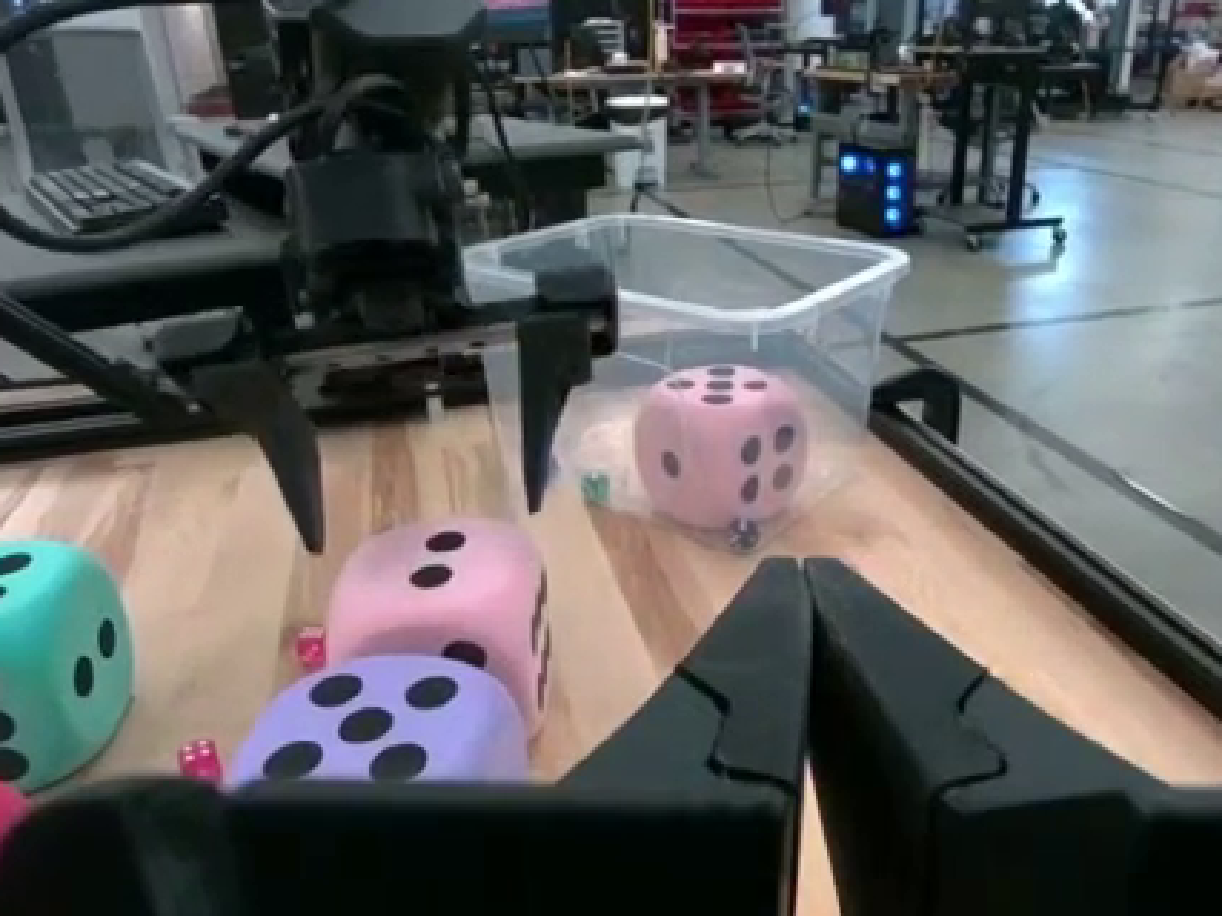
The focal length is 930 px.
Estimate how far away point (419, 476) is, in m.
0.64
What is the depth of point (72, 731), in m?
0.37
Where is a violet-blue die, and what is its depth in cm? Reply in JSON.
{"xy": [399, 717], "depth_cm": 30.0}
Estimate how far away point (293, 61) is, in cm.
37.5
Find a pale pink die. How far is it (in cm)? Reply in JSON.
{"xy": [722, 419], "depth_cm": 52.2}
